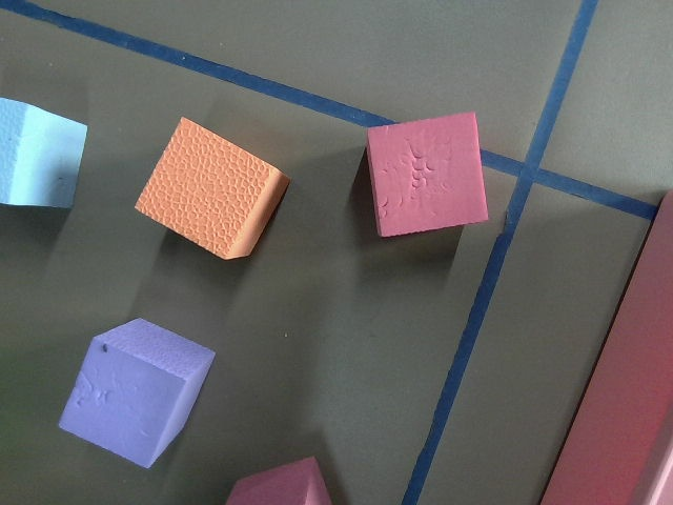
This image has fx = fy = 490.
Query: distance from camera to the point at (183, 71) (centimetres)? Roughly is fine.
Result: 33
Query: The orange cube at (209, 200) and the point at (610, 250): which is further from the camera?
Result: point at (610, 250)
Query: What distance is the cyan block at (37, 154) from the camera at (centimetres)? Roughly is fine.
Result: 29
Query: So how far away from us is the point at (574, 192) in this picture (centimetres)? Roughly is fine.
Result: 32
